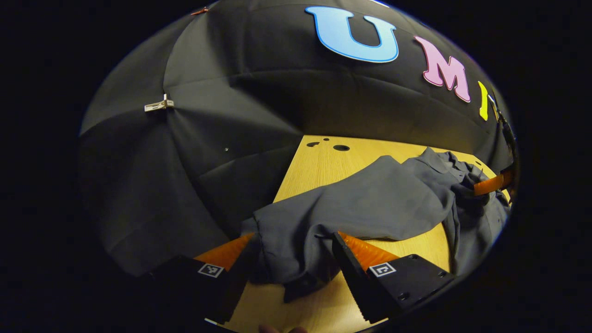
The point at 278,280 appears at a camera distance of 0.11 m.
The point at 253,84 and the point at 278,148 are 0.29 m apart.
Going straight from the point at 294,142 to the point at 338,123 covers 0.20 m.
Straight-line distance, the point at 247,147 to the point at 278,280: 0.49 m.
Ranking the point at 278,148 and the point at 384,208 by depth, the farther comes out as the point at 278,148.
